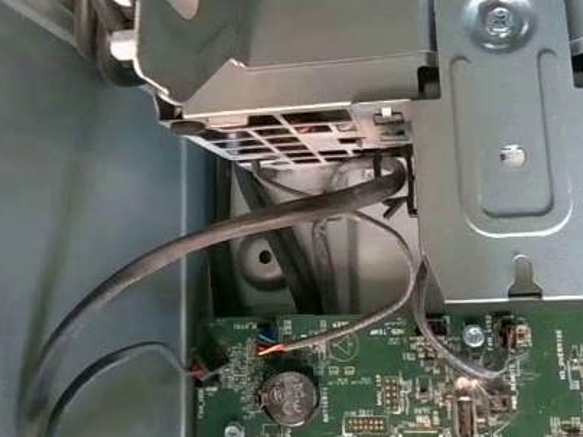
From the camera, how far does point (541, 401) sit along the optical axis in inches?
8.05

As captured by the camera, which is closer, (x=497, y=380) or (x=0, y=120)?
(x=0, y=120)

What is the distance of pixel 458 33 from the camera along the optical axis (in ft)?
0.437

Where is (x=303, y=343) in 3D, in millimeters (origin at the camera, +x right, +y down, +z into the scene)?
(5, 46, 217)

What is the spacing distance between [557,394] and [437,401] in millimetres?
43

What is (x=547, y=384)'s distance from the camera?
0.670 ft

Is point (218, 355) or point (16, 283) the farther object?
point (218, 355)

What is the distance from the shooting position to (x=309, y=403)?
0.218 m

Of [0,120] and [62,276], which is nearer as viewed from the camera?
[0,120]

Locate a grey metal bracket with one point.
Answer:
(520, 136)

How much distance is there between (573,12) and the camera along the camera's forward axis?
0.435ft

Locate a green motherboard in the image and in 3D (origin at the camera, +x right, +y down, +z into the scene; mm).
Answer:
[567, 401], at (99, 66, 203)

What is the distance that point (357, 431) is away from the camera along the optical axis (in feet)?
0.709

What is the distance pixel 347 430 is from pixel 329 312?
1.71 inches

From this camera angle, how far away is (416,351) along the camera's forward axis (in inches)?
8.41

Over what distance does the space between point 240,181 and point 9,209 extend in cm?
10.3

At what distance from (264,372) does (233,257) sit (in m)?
0.046

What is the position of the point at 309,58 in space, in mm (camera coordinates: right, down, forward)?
(5, -41, 145)

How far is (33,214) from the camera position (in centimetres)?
15.7
